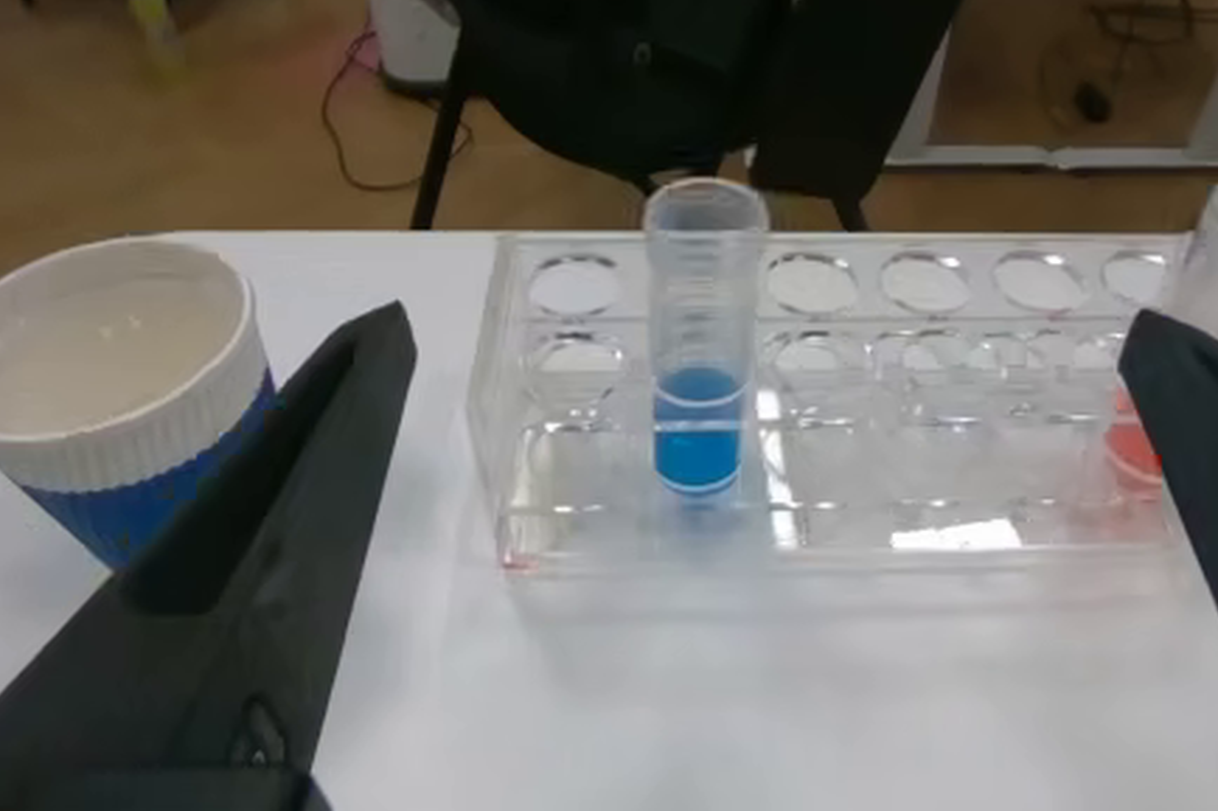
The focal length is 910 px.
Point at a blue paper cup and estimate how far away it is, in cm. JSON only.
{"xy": [96, 391], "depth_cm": 24.1}
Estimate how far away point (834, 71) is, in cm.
87.6
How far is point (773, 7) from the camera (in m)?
0.850
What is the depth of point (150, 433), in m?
0.215
